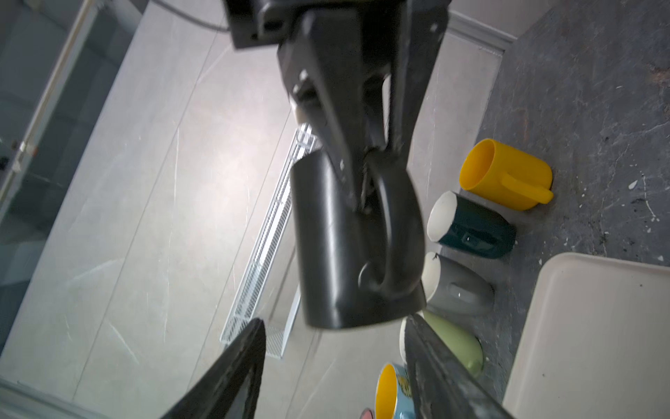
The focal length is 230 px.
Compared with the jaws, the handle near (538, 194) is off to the right.
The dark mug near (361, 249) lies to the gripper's right.
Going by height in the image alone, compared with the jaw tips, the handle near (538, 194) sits higher.
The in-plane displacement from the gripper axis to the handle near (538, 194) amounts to 10.4 inches to the right and 1.7 inches down.
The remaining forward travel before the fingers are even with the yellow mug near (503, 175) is 9.3 inches.
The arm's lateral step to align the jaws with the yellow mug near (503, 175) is 9.2 inches to the right.
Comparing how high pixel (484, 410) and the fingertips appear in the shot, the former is lower.
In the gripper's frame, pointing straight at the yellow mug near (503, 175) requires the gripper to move down.
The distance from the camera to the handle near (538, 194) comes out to 11.8 inches.
